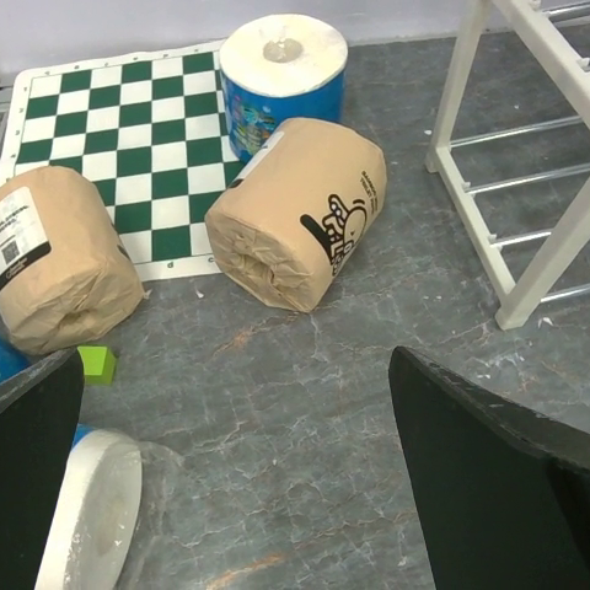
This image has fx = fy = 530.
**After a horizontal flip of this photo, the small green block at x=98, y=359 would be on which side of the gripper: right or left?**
Right.

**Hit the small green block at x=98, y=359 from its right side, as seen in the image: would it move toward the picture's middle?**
No.

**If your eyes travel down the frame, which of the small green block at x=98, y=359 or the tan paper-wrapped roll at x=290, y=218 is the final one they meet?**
The small green block.

